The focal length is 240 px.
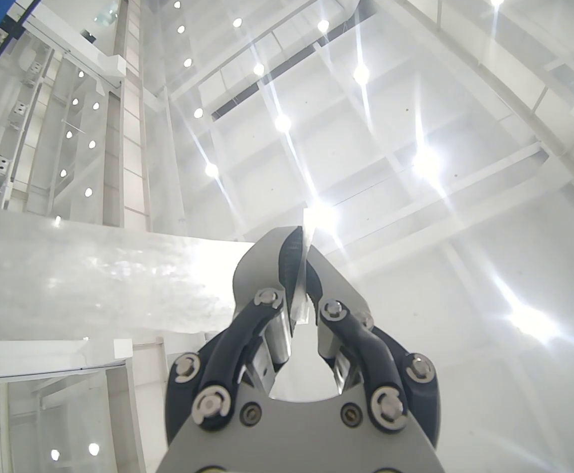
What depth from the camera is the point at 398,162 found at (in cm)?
561.8

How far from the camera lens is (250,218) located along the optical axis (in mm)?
6372

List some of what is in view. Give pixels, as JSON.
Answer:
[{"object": "thin translucent white packing sheet", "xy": [301, 286]}]

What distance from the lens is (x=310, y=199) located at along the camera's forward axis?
615.8cm

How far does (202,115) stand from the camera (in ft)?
25.372

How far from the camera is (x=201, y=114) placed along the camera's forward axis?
774.4 centimetres

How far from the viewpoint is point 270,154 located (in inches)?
262.39

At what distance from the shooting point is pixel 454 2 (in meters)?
4.695
